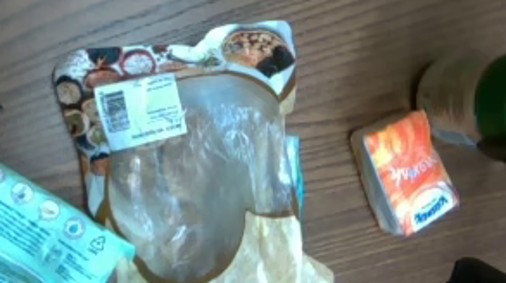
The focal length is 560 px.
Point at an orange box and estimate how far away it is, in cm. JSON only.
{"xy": [404, 178], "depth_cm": 38.0}
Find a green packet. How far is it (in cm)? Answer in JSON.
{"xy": [2, 237], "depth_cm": 32.2}
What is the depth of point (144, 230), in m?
0.348
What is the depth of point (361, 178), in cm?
39.8
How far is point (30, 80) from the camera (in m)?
0.355
